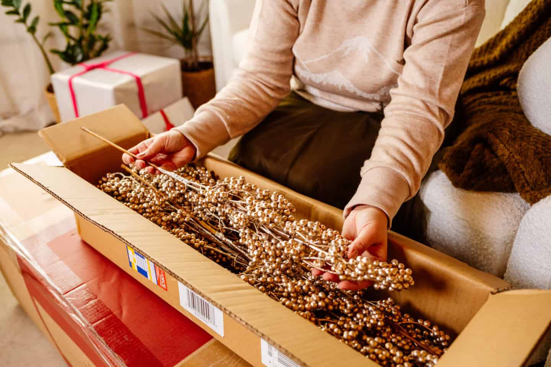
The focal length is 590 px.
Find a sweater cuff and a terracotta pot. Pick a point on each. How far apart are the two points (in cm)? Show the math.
Sweater cuff: at (380, 191), depth ≈ 89.7 cm
Terracotta pot: at (199, 84), depth ≈ 192.5 cm
Offset in the image plane ≈ 52.7 cm
Depth offset = 192.5 − 89.7 = 102.8 cm
Straight-line distance = √(offset in the image plane² + depth offset²) = √(52.7² + 102.8²) = 115.5 cm
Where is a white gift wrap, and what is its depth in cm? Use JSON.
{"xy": [118, 85], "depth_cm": 159.8}
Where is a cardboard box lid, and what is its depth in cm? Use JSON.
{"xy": [92, 147], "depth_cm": 104.7}
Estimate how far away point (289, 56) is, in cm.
114.0
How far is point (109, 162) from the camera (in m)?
1.08
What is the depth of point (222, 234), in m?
0.93
